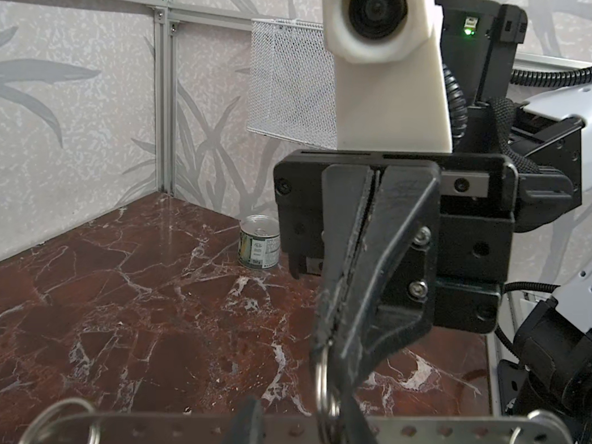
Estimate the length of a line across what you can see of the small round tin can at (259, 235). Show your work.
True size ≈ 9.0 cm
Opposite edges: (258, 268), (261, 214)
Size in the image = √((261 - 258)² + (268 - 214)²) = 54 px
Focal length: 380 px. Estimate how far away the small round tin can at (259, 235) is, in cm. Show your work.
Depth = focal length · true size / size in the image = 380 · 9.0 / 54 = 63.3 cm
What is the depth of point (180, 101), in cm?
86.8
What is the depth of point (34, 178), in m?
0.644
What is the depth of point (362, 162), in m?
0.160
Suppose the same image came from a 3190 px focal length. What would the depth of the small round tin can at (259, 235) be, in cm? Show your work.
Depth = focal length · true size / size in the image = 3190 · 9.0 / 54 = 531.7 cm
